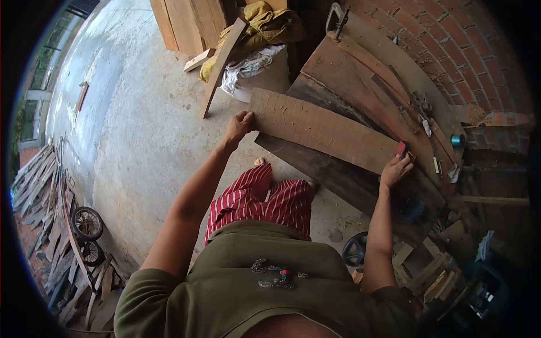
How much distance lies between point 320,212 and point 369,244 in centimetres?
98.7

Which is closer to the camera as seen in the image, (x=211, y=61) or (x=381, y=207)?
(x=381, y=207)

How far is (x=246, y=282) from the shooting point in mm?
163

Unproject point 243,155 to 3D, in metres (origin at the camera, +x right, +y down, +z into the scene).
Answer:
(-0.238, -0.110, 1.279)

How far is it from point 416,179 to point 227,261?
0.684 metres

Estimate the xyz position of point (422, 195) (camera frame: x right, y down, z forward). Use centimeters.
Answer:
(59.8, 10.0, 51.1)

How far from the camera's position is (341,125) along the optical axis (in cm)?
48.7

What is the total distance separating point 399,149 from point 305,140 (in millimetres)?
318

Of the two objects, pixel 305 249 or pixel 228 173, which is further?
pixel 228 173

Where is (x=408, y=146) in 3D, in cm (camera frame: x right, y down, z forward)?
(48.2, -8.9, 49.2)

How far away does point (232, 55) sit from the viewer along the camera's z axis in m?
0.684

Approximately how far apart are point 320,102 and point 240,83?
538 mm

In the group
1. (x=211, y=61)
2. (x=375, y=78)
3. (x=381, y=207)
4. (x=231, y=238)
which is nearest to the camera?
(x=231, y=238)

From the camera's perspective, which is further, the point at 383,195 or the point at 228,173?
the point at 228,173

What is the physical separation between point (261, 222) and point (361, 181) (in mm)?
361

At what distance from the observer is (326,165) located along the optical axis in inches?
20.96

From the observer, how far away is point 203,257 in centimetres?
18.7

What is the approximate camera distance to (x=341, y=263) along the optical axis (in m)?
0.218

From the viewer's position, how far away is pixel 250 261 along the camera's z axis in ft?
0.625

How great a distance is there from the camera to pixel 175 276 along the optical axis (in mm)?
170

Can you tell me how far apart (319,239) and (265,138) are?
1171 millimetres

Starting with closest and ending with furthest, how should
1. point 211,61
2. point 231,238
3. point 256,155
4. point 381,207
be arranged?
point 231,238 < point 381,207 < point 211,61 < point 256,155

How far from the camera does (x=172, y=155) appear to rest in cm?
128.9
